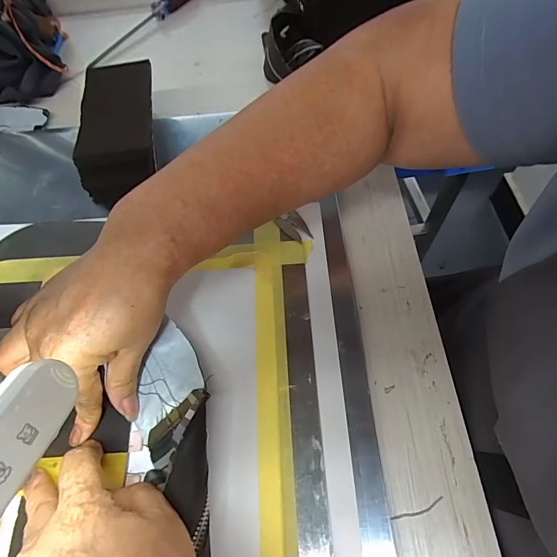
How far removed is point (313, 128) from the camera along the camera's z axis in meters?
0.238

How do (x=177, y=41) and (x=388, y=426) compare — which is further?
(x=177, y=41)

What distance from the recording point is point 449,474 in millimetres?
250

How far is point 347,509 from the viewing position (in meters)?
0.246

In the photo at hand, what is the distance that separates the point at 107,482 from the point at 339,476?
0.524 ft

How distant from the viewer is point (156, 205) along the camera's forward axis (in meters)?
0.227

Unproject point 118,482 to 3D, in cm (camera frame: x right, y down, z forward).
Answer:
(-10.8, 13.8, 24.7)

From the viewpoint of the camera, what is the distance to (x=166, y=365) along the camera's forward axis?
27.4 cm

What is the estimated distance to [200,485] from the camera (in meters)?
0.228

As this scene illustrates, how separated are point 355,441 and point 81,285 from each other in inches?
12.70

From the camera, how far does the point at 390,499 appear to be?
9.70 inches

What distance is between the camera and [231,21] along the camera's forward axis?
53.8 centimetres

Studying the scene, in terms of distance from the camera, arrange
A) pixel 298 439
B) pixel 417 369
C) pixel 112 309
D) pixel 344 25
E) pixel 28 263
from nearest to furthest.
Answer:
pixel 112 309 → pixel 298 439 → pixel 417 369 → pixel 28 263 → pixel 344 25

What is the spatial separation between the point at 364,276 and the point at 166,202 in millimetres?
183

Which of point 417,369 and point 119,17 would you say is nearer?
point 417,369

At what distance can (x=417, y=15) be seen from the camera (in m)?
0.232

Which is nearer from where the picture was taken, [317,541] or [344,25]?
[317,541]

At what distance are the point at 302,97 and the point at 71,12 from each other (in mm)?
574

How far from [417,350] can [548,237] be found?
0.125 m

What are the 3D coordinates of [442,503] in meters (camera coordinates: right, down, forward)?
(0.109, 0.150, 0.242)

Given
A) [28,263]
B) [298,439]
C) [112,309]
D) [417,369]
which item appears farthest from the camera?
[28,263]

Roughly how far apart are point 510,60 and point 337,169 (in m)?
0.111

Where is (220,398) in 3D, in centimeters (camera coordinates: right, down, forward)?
(-4.4, 9.1, 27.8)
